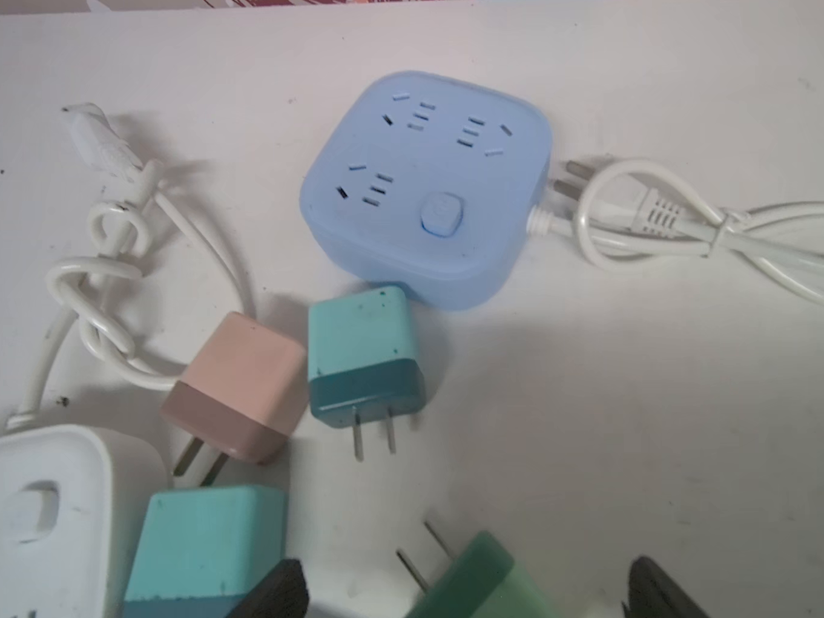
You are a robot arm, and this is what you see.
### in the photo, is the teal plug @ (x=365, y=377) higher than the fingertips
Yes

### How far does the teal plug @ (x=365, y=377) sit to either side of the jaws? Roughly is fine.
4 centimeters to the left

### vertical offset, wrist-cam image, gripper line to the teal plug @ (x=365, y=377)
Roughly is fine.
1 centimeter up

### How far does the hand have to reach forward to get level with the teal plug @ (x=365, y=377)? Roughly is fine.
Approx. 7 centimeters

